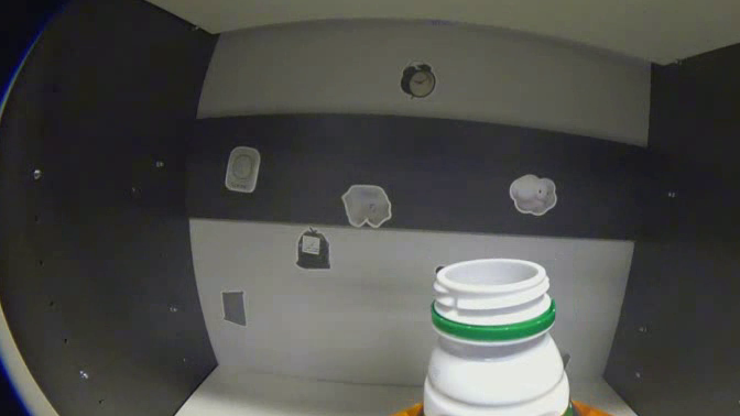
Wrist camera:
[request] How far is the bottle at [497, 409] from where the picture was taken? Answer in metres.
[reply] 0.076 metres.
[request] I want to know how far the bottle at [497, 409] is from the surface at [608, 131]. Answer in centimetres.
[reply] 33.0 centimetres.
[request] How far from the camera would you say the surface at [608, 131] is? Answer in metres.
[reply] 0.286 metres.
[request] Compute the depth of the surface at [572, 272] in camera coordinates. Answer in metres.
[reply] 0.308 metres.
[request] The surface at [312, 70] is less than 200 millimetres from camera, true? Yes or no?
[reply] No.
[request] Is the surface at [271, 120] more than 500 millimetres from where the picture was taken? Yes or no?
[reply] No.
